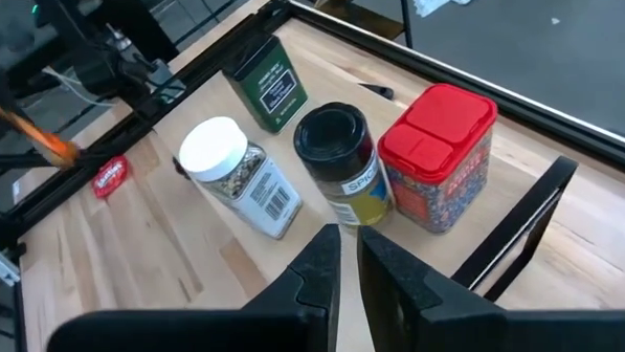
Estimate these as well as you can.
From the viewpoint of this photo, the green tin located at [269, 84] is 322 millimeters away.
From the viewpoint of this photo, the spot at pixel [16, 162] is 596 millimeters away.
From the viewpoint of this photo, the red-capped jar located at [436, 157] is 189 millimeters away.
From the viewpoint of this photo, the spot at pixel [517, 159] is 410 millimeters away.
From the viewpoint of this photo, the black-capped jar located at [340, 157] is 184 millimeters away.
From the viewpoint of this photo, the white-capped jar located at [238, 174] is 226 millimeters away.
